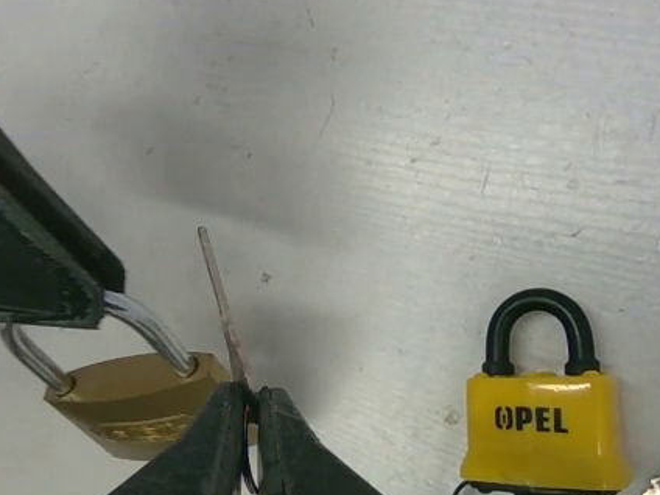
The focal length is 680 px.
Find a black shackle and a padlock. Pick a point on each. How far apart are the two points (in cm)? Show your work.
Black shackle: pixel (536, 301), depth ≈ 22.0 cm
Padlock: pixel (545, 456), depth ≈ 20.4 cm
Gap in the image plane ≈ 4.8 cm
Depth gap = 22.0 - 20.4 = 1.6 cm
Total distance = √(gap in the image plane² + depth gap²) = √(4.8² + 1.6²) = 5.1 cm
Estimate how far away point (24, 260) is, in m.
0.18
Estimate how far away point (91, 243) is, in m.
0.20
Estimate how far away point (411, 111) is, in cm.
25.1
